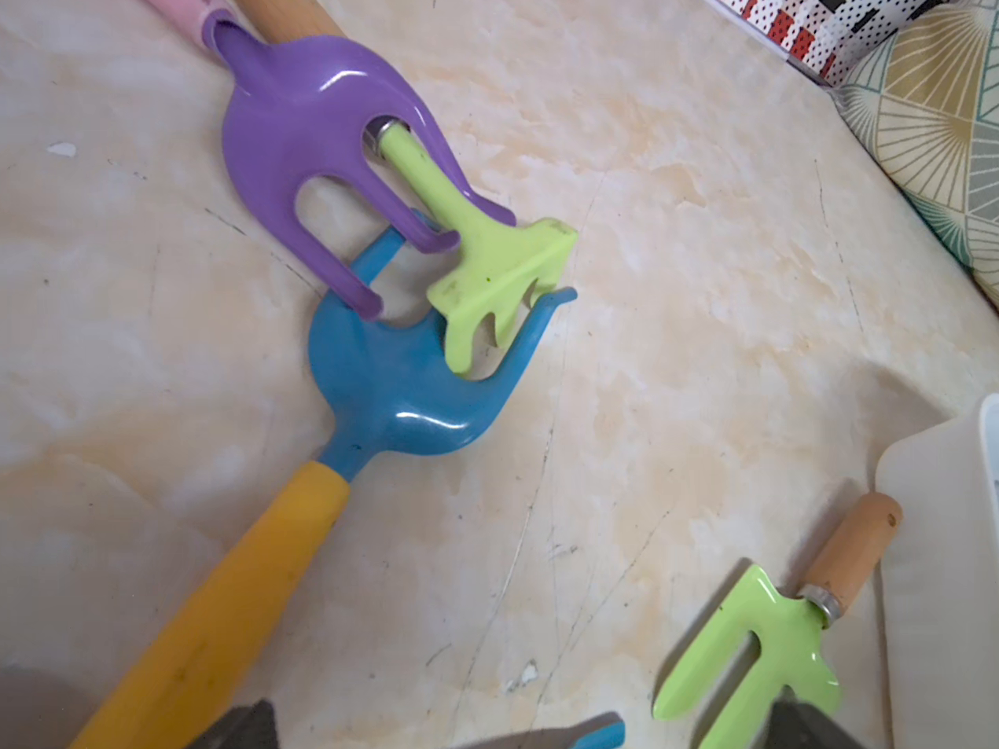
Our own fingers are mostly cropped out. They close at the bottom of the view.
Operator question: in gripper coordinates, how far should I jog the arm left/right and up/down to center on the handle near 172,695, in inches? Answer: Left by 3.2 in; down by 0.8 in.
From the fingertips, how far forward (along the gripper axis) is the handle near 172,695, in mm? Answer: 24 mm.
